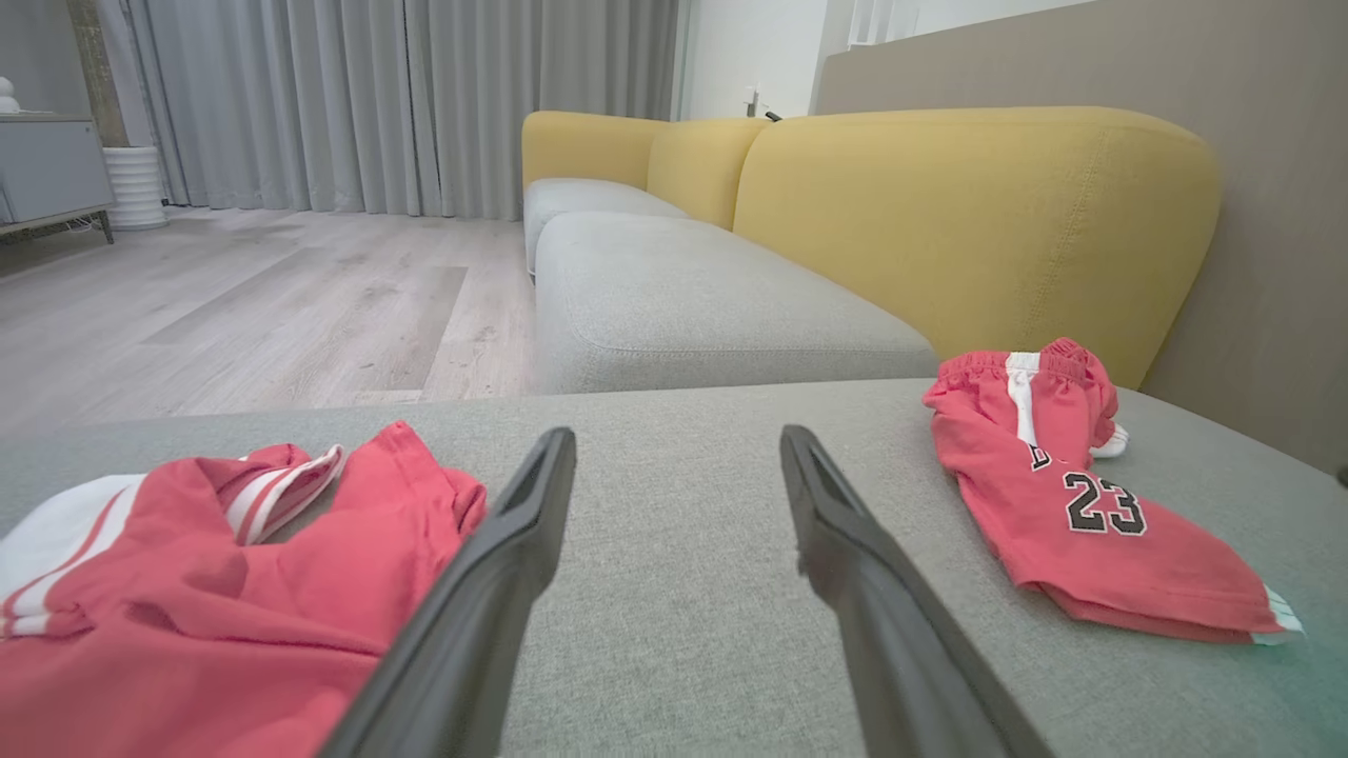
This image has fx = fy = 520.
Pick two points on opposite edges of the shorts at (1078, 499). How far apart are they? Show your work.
Real size ≈ 20.3 cm
Edge pixels: (965, 354), (1186, 639)
Size in pixels = sqrt((1186 - 965)^2 + (639 - 354)^2) = 361 px
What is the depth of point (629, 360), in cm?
62.2
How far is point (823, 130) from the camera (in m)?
1.189
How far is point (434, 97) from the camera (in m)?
2.850
